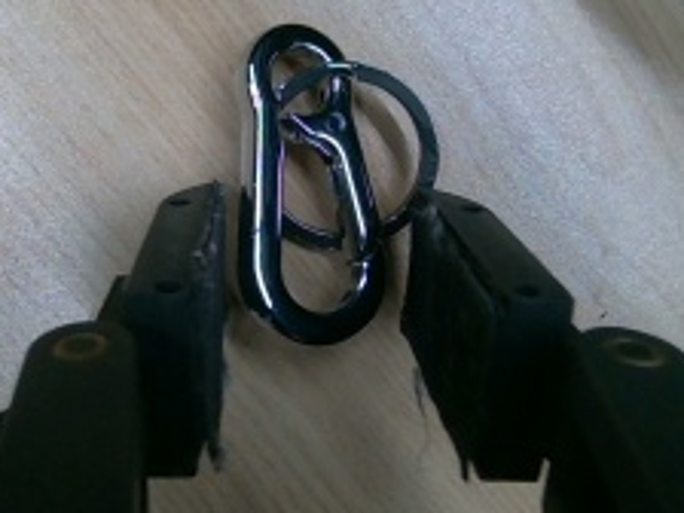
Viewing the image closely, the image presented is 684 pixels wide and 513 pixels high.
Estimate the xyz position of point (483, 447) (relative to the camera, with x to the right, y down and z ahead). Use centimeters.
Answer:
(1.6, 2.2, 7.9)

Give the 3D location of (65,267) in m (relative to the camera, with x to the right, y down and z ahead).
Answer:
(-0.045, 0.002, 0.104)

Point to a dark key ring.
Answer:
(306, 196)

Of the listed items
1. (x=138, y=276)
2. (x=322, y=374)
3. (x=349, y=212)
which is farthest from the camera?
(x=322, y=374)

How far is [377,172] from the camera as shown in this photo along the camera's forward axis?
0.366 ft

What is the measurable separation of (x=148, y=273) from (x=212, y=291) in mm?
11

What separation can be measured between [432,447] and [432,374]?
3.6 cm

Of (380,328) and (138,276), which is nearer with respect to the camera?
(138,276)

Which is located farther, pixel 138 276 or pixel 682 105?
pixel 682 105

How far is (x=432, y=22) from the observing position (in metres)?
0.110

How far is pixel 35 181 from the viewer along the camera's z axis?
10.1 cm

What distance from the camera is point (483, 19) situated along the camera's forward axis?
0.112m

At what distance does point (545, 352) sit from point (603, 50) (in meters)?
0.065

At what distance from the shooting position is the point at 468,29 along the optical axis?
0.365 feet

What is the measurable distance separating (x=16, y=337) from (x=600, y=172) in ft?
0.336

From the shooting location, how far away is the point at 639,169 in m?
0.121

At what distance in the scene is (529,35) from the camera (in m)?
0.114

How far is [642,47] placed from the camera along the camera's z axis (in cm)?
11.8
